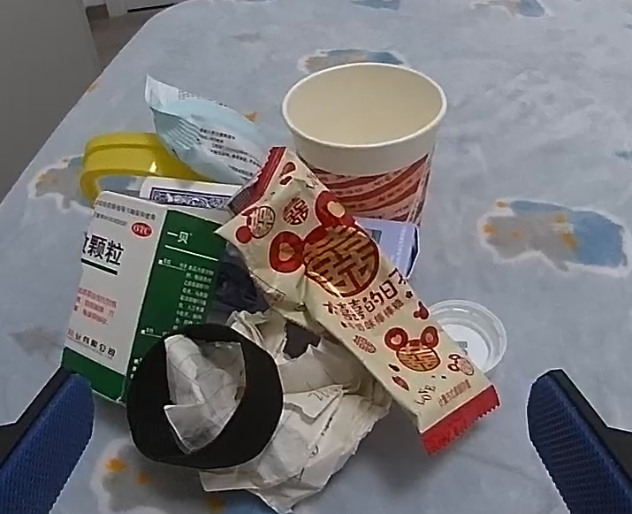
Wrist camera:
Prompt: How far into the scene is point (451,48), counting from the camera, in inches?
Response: Approximately 17.1 inches.

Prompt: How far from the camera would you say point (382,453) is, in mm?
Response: I'd estimate 200 millimetres.

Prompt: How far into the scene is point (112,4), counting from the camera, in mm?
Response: The camera is 1820 millimetres from point (112,4).

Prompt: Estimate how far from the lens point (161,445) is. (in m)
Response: 0.176 metres from the camera.

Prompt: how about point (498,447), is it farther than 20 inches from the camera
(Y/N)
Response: N.

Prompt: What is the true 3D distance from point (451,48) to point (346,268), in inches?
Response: They're about 12.3 inches apart.

